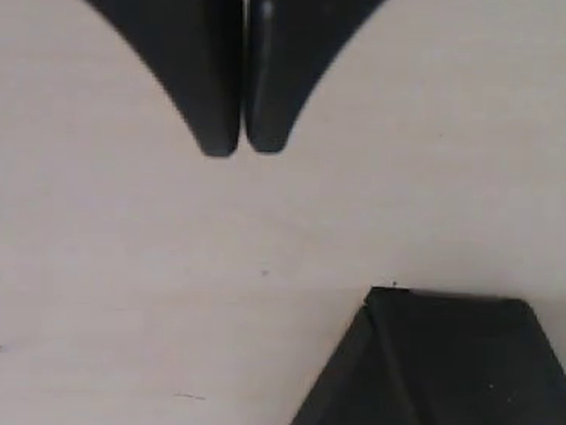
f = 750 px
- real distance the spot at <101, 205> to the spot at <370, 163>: 12.5 cm
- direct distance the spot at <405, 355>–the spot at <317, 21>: 33.4 cm
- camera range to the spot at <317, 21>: 8.2 cm
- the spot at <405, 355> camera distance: 39.7 cm
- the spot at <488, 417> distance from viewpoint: 52.3 cm
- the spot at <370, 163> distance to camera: 35.8 cm
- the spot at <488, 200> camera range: 39.2 cm
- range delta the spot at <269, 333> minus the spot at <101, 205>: 9.3 cm
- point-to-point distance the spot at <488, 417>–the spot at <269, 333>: 18.8 cm
